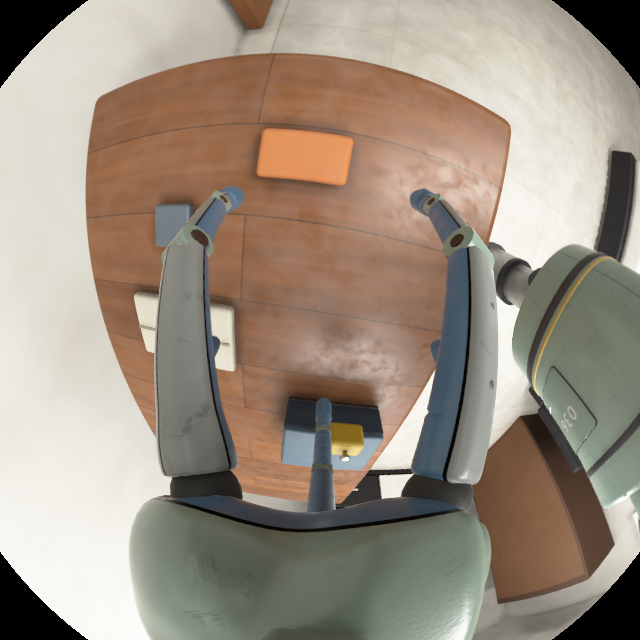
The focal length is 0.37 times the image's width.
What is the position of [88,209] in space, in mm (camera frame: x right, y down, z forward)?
(-475, -227, 284)

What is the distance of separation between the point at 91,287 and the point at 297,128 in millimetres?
654

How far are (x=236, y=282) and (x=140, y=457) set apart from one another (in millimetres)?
937

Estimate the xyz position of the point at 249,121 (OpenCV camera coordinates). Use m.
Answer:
(-0.099, -0.278, 0.242)

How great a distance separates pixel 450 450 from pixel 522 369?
1.486 feet

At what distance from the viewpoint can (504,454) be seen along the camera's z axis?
1.95m

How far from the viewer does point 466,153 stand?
0.813 ft

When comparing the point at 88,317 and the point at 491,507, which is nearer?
the point at 88,317

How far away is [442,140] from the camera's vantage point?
9.59 inches

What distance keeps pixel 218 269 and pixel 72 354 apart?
52.4cm

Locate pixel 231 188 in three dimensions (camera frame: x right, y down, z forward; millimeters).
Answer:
(-52, -78, 119)

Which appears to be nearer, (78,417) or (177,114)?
(177,114)

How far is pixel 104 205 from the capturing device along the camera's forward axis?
0.28 m

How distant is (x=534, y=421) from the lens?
1817 millimetres

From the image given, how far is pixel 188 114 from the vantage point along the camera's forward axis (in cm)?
22.6

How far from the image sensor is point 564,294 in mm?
208

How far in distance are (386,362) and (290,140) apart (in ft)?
1.31

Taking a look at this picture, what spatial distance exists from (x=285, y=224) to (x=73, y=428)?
77.8cm

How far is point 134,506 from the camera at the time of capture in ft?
1.81

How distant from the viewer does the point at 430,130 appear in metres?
0.24

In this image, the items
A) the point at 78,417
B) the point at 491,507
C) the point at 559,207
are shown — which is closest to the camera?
the point at 78,417

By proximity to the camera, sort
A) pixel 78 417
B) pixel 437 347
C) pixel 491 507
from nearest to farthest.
pixel 437 347 < pixel 78 417 < pixel 491 507

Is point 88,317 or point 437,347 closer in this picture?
point 437,347
